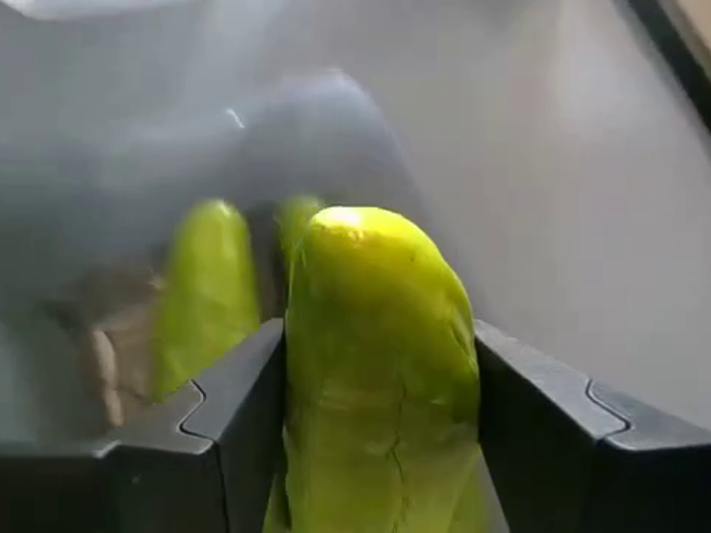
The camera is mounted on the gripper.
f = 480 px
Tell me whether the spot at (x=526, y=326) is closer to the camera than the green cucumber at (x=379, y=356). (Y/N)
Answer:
N.
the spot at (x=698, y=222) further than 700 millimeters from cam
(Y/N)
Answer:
N.
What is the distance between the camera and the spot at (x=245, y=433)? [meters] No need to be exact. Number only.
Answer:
0.07
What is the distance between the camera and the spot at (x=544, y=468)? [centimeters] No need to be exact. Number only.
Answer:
7
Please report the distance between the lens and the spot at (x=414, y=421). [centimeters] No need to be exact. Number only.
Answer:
9
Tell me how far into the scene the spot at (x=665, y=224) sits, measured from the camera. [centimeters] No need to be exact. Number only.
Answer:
32
